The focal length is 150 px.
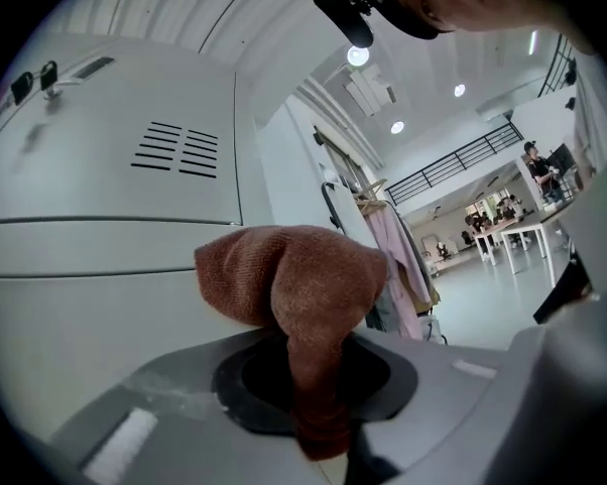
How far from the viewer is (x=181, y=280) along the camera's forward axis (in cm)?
7.1

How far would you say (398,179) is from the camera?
4691 mm

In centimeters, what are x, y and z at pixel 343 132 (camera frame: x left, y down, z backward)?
(-112.8, -314.8, -373.2)

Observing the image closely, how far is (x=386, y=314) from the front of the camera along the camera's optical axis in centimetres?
64.5

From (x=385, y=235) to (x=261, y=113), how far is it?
130.0 cm

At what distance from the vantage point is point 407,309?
0.637 meters

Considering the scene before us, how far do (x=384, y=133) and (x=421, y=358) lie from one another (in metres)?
5.960

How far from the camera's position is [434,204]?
405.3cm

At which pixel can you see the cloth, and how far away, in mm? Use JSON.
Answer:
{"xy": [293, 278], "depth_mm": 68}

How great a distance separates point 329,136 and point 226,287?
4.649 m

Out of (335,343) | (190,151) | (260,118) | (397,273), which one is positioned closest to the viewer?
(335,343)

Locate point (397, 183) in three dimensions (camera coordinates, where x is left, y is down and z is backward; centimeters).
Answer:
(-335.6, -213.7, -473.0)

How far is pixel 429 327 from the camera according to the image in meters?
0.971

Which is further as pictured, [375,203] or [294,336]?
[375,203]

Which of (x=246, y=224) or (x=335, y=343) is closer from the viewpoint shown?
(x=335, y=343)

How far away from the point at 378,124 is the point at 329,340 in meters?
5.659

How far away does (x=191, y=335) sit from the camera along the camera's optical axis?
0.063 metres

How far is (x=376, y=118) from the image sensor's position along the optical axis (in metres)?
3.515

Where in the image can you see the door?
[100, 284]
